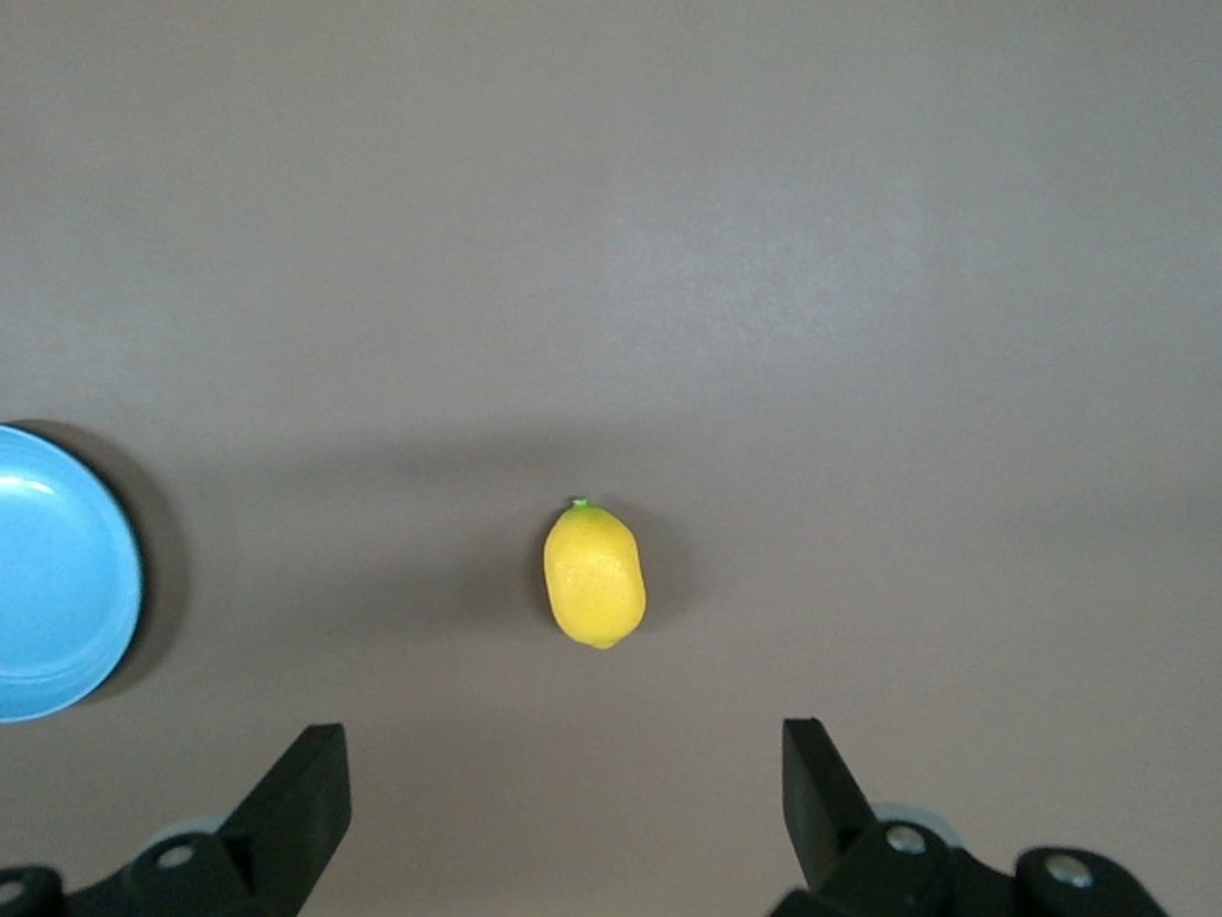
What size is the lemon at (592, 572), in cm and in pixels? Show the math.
Physical size ≈ 9.3 cm
Opposite edges: (579, 498), (607, 647)
Size in the image = sqrt((607 - 579)^2 + (647 - 498)^2) = 152 px
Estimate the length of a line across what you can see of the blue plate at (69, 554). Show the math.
Physical size ≈ 16.5 cm
Opposite edges: (70, 457), (70, 703)
Size in the image = 703 - 457 = 246 px
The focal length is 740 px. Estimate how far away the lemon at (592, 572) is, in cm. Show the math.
Distance = focal length * physical size / size in the image = 740 * 9.3 / 152 = 45.3 cm
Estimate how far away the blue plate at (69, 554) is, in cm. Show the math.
Distance = focal length * physical size / size in the image = 740 * 16.5 / 246 = 49.6 cm
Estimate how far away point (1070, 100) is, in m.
0.444
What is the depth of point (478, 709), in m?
0.505
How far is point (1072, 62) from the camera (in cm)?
44.1
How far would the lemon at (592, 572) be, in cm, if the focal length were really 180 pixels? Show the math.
Distance = focal length * physical size / size in the image = 180 * 9.3 / 152 = 11.0 cm
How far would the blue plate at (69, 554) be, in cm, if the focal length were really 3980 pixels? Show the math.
Distance = focal length * physical size / size in the image = 3980 * 16.5 / 246 = 267.0 cm
